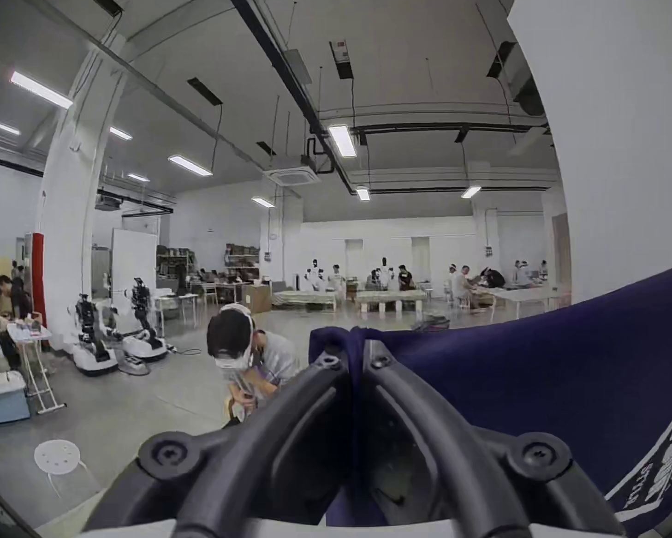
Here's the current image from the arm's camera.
Judging by eye, the spot at pixel [150, 277] is four hundred fifty centimetres from the camera.
The camera's distance to the spot at pixel [484, 137] is greater than its distance to the spot at pixel [585, 224] by five hundred ninety-five centimetres.
Looking at the spot at pixel [412, 307] and the spot at pixel [490, 30], what sits nearer the lens is the spot at pixel [490, 30].
Between the spot at pixel [364, 293] and the spot at pixel [399, 60], the one closer to the camera is the spot at pixel [399, 60].
Measured point to point, the spot at pixel [399, 60] and the spot at pixel [412, 307] are six hundred sixty centimetres apart.
